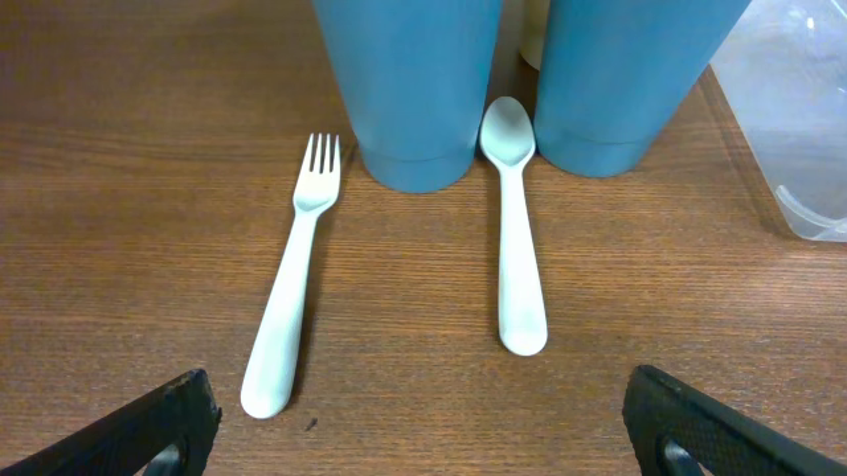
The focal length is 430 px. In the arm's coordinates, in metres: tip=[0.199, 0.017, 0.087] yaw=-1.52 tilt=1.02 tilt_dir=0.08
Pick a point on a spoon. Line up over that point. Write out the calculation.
Spoon: pixel (507, 138)
Spot straight below the gripper: (431, 447)
Gap right in the image ≈ 0.046 m
Gap up in the image ≈ 0.167 m
Image right, in the arm's axes = (cos(yaw), sin(yaw)) = (cos(-1.52), sin(-1.52)) = (0.051, -0.999)
Image up, in the arm's axes = (-sin(yaw), cos(yaw)) = (0.999, 0.051)
Move = gap right × image right + gap up × image up = 0.046 × (0.051, -0.999) + 0.167 × (0.999, 0.051) = (0.169, -0.037) m
Target = tip + move = (0.199, 0.017) + (0.169, -0.037) = (0.368, -0.020) m
Distance to move = √(0.169² + (-0.037)²) = 0.173 m
Lined up before moving (within 0.02 m)? 0.173 ≥ 0.02, so no
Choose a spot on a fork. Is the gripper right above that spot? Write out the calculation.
Fork: pixel (269, 376)
Spot straight below the gripper: (431, 447)
Gap right in the image ≈ -0.072 m
Gap up in the image ≈ 0.027 m
Image right, in the arm's axes = (cos(yaw), sin(yaw)) = (cos(-1.52), sin(-1.52)) = (0.051, -0.999)
Image up, in the arm's axes = (-sin(yaw), cos(yaw)) = (0.999, 0.051)
Move = gap right × image right + gap up × image up = -0.072 × (0.051, -0.999) + 0.027 × (0.999, 0.051) = (0.023, 0.073) m
Target = tip + move = (0.199, 0.017) + (0.023, 0.073) = (0.222, 0.090) m
Distance to move = √(0.023² + 0.073²) = 0.077 m
Lined up (within 0.02 m)? 0.077 ≥ 0.02, so no
